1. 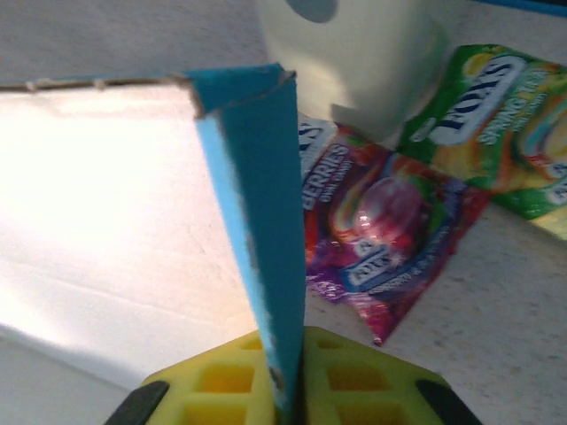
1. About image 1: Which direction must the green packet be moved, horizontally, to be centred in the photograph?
Left
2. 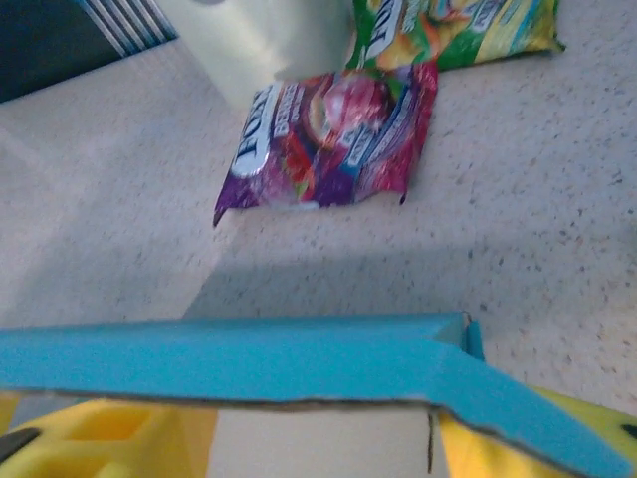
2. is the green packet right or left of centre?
Right
